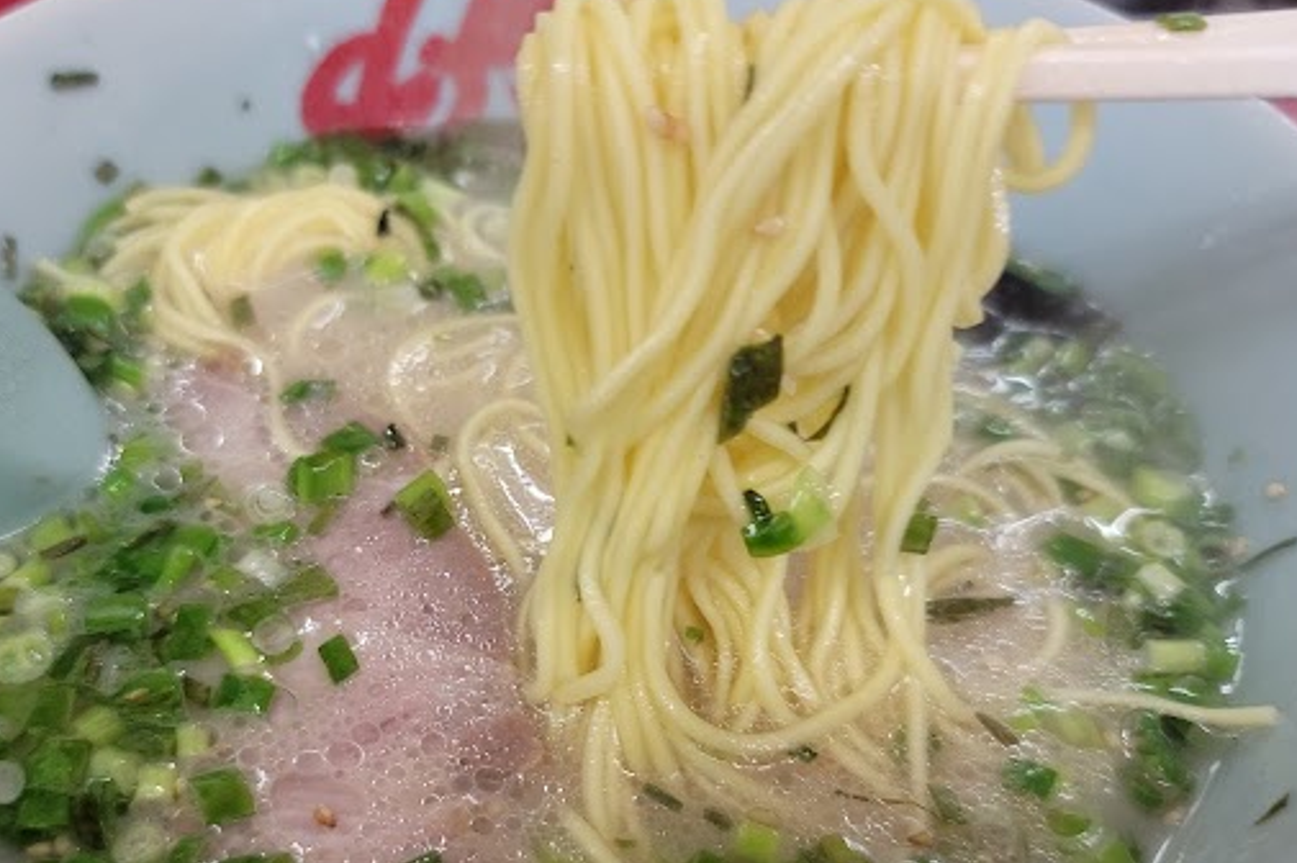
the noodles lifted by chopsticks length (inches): 3.2
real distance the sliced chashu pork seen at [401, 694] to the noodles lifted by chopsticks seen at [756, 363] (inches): 2.2
